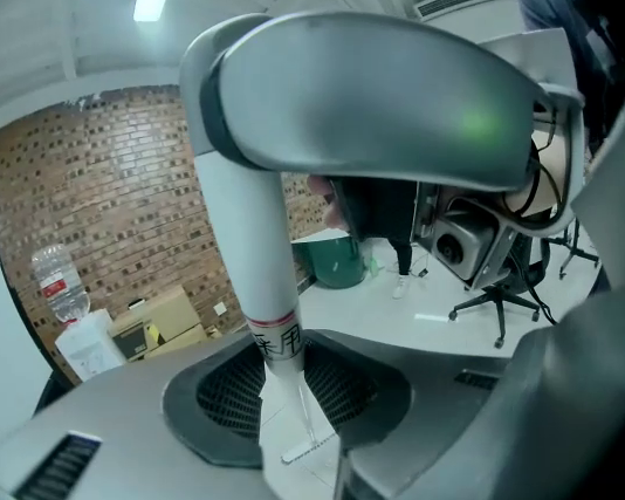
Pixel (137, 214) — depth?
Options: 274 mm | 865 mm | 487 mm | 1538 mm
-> 865 mm
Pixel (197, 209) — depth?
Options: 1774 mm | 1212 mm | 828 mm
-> 1212 mm
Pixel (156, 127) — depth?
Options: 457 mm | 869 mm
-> 869 mm
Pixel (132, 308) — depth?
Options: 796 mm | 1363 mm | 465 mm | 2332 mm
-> 796 mm
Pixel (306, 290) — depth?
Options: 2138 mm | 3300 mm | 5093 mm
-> 2138 mm
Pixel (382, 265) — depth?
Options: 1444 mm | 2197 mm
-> 2197 mm
